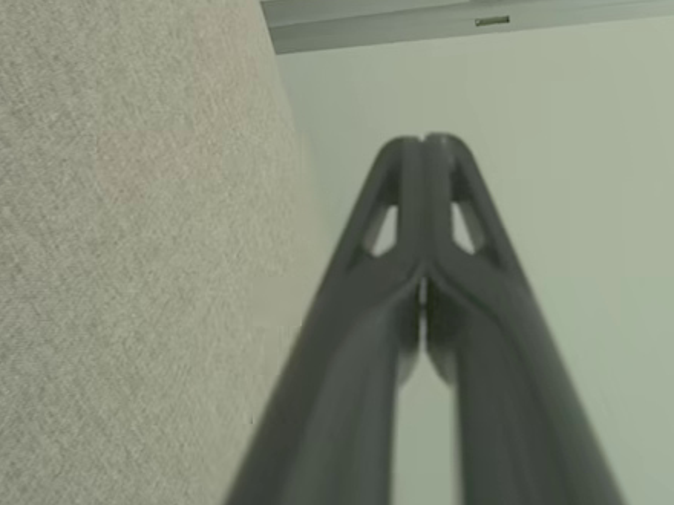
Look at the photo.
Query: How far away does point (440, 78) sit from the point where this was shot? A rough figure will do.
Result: The camera is 0.78 meters from point (440, 78).
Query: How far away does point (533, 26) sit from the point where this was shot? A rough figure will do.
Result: The camera is 0.71 meters from point (533, 26).
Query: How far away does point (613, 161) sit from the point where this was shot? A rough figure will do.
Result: The camera is 0.80 meters from point (613, 161).
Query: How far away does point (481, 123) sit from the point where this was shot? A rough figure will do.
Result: The camera is 0.80 meters from point (481, 123).
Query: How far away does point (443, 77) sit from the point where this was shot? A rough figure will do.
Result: The camera is 0.78 meters from point (443, 77).
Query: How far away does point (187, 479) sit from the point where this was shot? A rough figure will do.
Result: The camera is 0.31 meters from point (187, 479).
